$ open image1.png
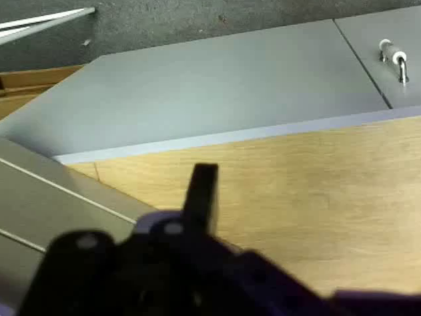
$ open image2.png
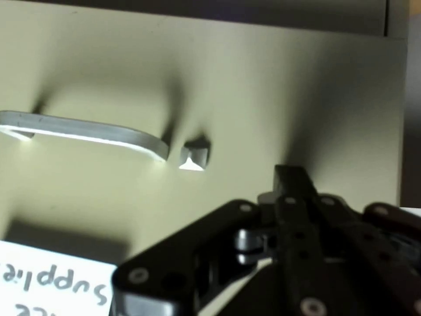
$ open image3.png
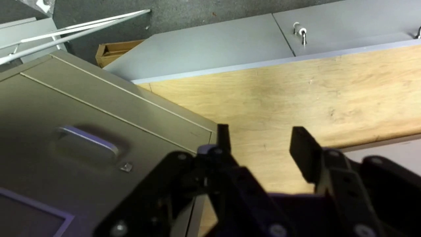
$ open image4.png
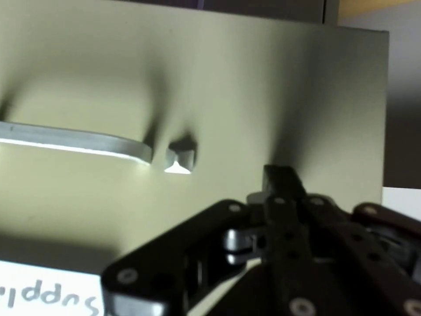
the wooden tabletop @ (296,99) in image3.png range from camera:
58.1 centimeters
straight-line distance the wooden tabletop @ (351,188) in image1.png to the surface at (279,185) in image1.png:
8.6 centimeters
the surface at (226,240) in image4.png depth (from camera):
11.6 centimeters
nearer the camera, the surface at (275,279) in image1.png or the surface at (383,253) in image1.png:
the surface at (275,279) in image1.png
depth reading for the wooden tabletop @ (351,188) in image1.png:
57.5 centimeters
